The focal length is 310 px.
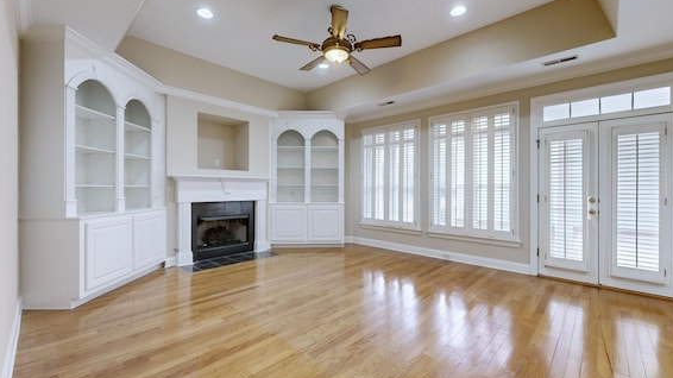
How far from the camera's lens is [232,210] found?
218 inches

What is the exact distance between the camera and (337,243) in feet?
20.4

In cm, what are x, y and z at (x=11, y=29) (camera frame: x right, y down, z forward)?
(-240, -118, 227)

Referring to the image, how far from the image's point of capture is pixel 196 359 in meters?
2.20

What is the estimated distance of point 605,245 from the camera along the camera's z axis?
12.5 feet

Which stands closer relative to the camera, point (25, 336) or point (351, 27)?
point (25, 336)

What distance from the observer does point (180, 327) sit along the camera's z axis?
268cm

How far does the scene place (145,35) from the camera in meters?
4.24

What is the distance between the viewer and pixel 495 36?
391cm

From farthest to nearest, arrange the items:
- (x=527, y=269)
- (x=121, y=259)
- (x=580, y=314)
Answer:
(x=527, y=269)
(x=121, y=259)
(x=580, y=314)

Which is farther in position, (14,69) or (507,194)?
(507,194)

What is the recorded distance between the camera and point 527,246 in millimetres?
4438

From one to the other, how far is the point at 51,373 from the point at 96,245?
1606mm

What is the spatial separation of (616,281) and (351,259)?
344 cm

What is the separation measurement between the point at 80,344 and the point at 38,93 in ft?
7.85

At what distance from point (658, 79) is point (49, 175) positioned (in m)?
6.53

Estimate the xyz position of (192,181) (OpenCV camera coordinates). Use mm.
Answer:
(-2283, -121, 4893)

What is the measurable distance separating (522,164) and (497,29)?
6.15 ft

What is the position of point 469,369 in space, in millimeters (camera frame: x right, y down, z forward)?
(901, 1225, 2120)

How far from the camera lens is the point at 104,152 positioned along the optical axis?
3.84 metres

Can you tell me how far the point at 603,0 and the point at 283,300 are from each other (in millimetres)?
4398

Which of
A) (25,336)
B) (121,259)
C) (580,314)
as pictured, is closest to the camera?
(25,336)

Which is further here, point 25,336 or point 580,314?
point 580,314
